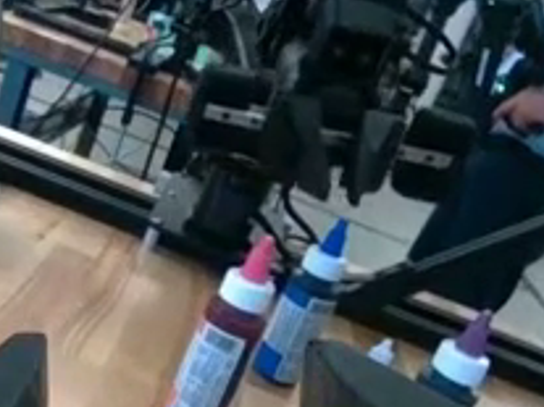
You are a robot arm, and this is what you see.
Question: Is the camera closer to the surface at [295, 122] than to the surface at [348, 395]? (yes/no)
Answer: No.

Question: Of the surface at [203, 206] and the surface at [88, 282], which lies nearer to the camera?
Answer: The surface at [88, 282].

Question: Which one is deeper in the image, the surface at [453, 303] or the surface at [40, 292]?
Answer: The surface at [453, 303].

Question: I want to know how far the surface at [340, 145] is from the camera.
Answer: 58.0 cm.

